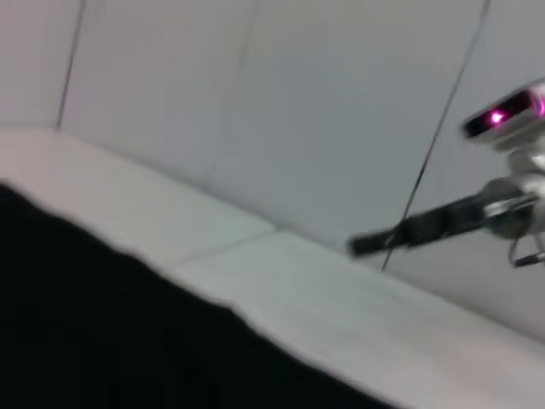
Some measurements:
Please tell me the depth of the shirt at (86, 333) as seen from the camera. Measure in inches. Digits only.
18.8
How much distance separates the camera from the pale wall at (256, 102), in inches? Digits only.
38.5
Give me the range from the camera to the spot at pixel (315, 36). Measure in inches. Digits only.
36.0
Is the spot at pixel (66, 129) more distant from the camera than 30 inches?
yes
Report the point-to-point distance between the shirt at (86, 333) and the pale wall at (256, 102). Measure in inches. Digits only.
23.9
